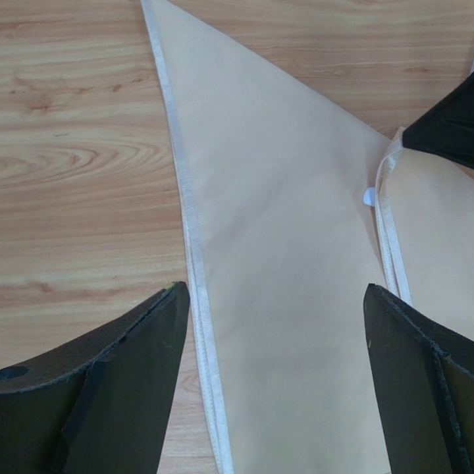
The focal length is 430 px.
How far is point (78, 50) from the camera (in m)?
0.399
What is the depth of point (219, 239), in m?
0.374
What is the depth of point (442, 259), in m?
0.388
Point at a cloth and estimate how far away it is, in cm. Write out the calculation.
Location: (276, 155)
Edges: (185, 248), (374, 219)
Size in the image = sqrt((374 - 185)^2 + (248 - 219)^2) = 191 px
True size ≈ 17.1 cm
Distance = focal length * true size / size in the image = 430 * 17.1 / 191 = 38.5 cm
